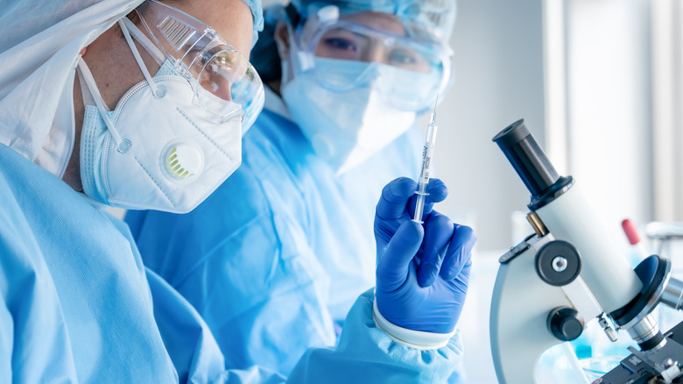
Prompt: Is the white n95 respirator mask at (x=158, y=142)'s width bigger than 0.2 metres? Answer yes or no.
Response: no

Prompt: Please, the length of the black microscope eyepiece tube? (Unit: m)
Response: 0.058

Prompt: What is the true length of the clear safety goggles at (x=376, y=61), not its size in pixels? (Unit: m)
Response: 0.179

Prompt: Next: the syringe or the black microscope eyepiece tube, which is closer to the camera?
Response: black microscope eyepiece tube

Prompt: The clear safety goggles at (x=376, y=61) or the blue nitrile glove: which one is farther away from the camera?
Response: clear safety goggles

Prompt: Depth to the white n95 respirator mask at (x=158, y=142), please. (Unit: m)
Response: 0.621

